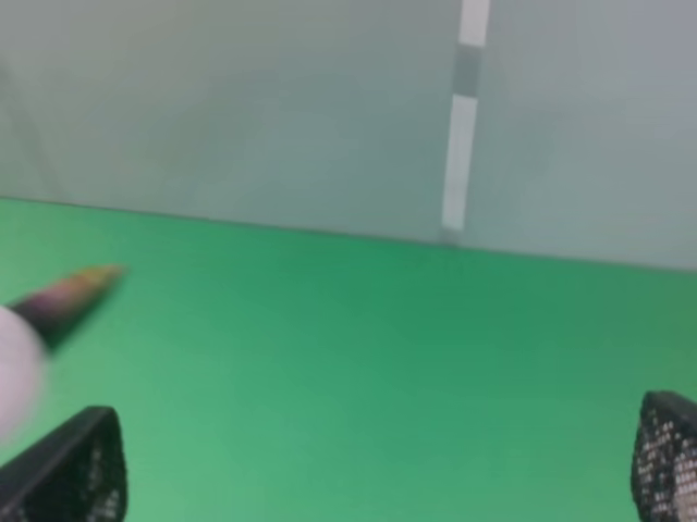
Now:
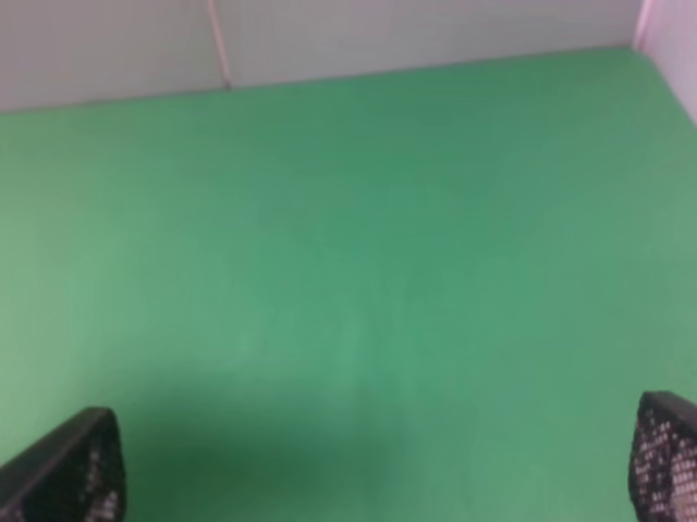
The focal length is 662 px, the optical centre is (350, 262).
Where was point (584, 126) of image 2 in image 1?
out of view
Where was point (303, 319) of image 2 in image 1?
out of view
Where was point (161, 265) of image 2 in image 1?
[361, 475]
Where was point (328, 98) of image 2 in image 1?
[567, 289]
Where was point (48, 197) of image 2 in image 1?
[264, 345]
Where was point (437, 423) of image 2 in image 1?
out of view
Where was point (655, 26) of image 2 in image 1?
out of view
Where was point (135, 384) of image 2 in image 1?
out of view
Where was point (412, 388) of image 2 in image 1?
out of view
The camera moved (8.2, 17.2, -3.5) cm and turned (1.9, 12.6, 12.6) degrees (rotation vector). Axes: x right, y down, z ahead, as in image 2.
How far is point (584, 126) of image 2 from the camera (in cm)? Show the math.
In image 1: out of view, so can't triangulate
Depth ≈ 57.2 cm
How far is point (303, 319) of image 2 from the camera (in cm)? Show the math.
In image 1: out of view, so can't triangulate
Depth ≈ 45.5 cm
